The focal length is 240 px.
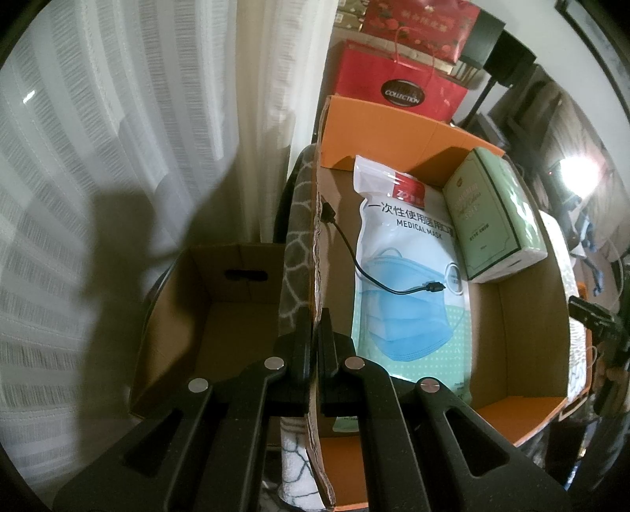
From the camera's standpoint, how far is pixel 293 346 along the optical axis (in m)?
0.090

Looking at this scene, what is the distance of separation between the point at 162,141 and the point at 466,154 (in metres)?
0.356

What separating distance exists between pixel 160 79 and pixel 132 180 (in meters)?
0.112

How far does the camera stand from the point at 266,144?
27.7 centimetres

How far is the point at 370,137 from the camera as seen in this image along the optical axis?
0.235m

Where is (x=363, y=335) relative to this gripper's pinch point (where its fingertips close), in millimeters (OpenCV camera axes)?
(37, 32, 50)

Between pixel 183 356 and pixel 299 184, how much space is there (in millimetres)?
368

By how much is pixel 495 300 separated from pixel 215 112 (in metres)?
0.376

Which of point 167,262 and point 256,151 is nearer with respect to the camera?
point 256,151

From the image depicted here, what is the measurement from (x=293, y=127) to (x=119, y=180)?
208 mm

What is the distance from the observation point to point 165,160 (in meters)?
0.246

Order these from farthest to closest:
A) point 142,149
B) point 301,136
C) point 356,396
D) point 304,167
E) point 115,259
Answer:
point 301,136 → point 115,259 → point 142,149 → point 304,167 → point 356,396

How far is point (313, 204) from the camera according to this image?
146 millimetres

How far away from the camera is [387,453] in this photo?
43mm

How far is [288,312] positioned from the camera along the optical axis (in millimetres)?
119

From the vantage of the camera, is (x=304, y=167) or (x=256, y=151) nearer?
(x=304, y=167)

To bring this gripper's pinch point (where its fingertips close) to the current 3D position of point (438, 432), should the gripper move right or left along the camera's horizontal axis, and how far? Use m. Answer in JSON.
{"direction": "right", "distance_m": 0.034}

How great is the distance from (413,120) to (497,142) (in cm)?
90.4

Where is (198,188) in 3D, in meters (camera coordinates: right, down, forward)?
(-0.165, -0.086, 0.308)

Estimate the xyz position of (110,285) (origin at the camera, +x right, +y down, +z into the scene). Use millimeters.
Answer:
(-268, 47, 231)

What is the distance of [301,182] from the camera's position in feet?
0.528

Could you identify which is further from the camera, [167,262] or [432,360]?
[167,262]

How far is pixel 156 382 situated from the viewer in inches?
10.16

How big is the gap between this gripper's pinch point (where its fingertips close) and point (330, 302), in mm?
63

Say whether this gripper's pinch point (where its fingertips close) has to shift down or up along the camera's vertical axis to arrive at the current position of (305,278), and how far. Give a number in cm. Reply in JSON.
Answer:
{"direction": "up", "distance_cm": 2.0}

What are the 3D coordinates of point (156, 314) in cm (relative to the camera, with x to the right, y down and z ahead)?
(-22.9, 9.3, 28.8)

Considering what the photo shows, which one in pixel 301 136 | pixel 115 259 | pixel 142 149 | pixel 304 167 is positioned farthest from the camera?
pixel 301 136
